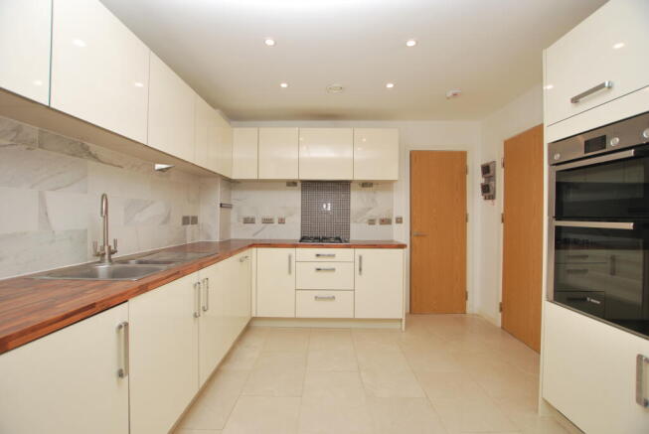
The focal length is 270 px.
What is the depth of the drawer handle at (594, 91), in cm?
128.8
